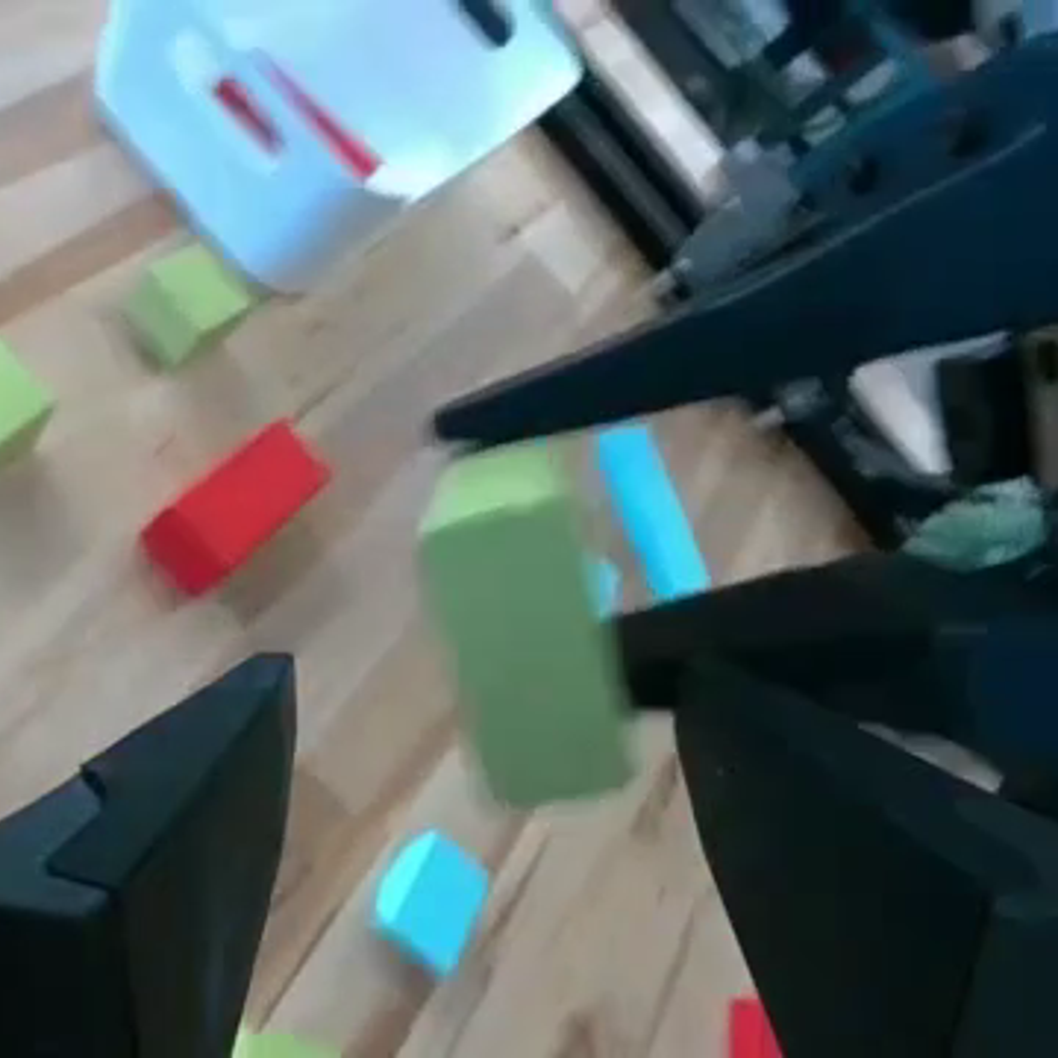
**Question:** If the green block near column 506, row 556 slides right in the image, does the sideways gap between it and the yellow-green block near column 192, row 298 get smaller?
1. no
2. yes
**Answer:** 1.

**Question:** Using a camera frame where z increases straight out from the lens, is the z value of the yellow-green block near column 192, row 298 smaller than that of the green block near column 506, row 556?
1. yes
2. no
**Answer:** 2.

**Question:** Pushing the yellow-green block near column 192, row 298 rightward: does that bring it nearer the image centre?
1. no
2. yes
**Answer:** 2.

